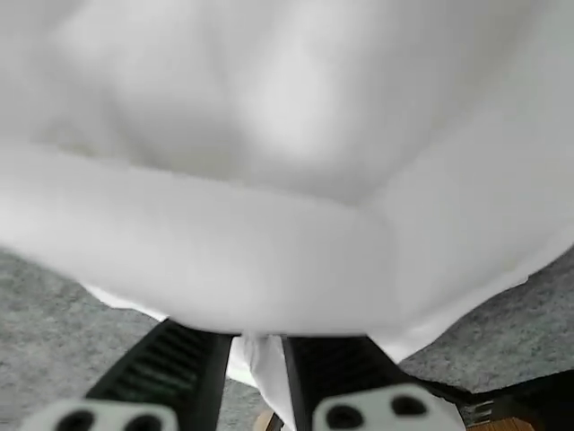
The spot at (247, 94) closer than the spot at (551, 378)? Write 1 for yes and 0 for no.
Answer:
1
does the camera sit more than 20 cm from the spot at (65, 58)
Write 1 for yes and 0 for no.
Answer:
0
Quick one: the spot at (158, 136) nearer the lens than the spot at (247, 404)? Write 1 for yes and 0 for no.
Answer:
1
